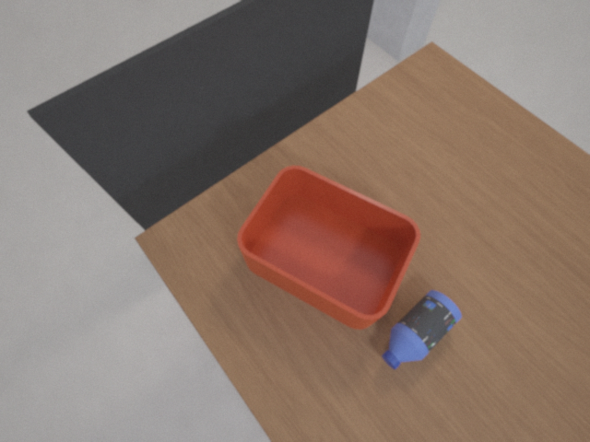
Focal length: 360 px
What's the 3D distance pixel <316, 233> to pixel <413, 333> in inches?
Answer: 10 inches
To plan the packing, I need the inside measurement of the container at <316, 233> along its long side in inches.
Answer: 10 inches
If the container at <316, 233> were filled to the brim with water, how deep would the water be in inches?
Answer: 4 inches
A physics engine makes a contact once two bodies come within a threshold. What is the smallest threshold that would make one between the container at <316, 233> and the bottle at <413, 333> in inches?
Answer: 1 inch
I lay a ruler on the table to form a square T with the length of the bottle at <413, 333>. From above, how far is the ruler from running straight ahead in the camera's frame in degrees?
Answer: 41 deg
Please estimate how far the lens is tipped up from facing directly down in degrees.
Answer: 24 deg
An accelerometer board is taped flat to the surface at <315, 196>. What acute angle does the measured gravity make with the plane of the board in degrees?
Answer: 0 deg
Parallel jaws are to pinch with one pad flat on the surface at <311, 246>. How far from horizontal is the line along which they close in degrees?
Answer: 90 deg
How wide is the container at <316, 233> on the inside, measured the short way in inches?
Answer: 7 inches
